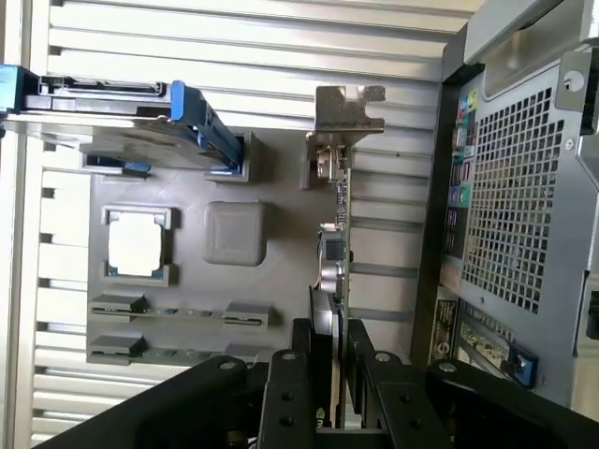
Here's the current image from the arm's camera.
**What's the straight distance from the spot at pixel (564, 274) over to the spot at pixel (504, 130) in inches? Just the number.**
4.0

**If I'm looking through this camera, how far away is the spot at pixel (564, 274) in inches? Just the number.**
6.1

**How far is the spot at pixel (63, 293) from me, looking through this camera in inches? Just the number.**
12.6

